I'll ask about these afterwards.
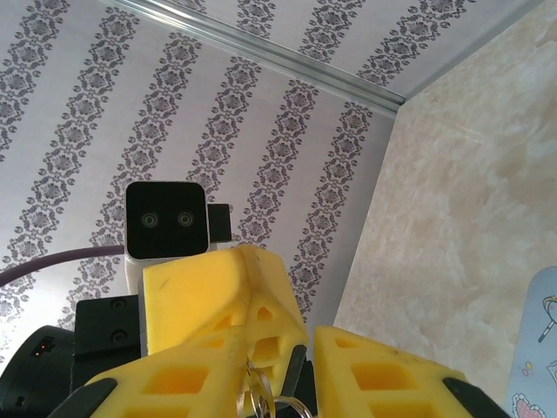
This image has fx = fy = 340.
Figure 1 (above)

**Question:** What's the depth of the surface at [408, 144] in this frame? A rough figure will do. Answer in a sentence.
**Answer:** The surface at [408, 144] has a depth from the camera of 61 centimeters.

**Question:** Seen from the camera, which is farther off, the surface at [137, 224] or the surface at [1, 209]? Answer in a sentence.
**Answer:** Looking at the surface at [137, 224] and the surface at [1, 209], the one further back is the surface at [1, 209].

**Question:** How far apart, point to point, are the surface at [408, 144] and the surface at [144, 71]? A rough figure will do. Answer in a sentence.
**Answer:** A straight line from the surface at [408, 144] to the surface at [144, 71] would be 55 centimeters long.

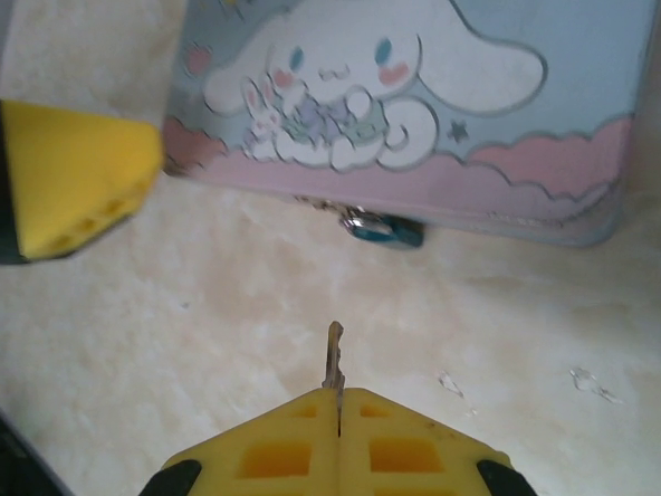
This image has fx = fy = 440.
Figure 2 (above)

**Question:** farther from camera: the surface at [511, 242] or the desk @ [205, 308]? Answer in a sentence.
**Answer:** Of the pair the surface at [511, 242] and the desk @ [205, 308], the one farther out is the desk @ [205, 308].

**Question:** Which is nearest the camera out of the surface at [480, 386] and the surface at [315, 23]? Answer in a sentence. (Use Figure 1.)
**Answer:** Of the surface at [480, 386] and the surface at [315, 23], the one in front from the camera's view is the surface at [480, 386].

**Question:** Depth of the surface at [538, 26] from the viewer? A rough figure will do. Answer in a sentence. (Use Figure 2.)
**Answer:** The depth of the surface at [538, 26] is 11 centimeters.

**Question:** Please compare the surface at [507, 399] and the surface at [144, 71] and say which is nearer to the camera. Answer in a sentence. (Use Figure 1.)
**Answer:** Out of the surface at [507, 399] and the surface at [144, 71], closest to the camera is the surface at [507, 399].

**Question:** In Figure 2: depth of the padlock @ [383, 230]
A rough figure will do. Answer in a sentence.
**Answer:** The depth of the padlock @ [383, 230] is 18 centimeters.

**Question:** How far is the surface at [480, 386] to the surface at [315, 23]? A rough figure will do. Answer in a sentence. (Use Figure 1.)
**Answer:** Going straight from the surface at [480, 386] to the surface at [315, 23] covers 60 centimeters.

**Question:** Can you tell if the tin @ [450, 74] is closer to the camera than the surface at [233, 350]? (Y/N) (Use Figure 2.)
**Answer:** Y

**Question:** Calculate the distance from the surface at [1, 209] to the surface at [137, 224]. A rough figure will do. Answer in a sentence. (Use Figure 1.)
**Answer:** The distance from the surface at [1, 209] to the surface at [137, 224] is 66 centimeters.

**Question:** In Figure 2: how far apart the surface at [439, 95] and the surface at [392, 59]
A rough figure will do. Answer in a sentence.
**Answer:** The direct distance between the surface at [439, 95] and the surface at [392, 59] works out to 2 centimeters.

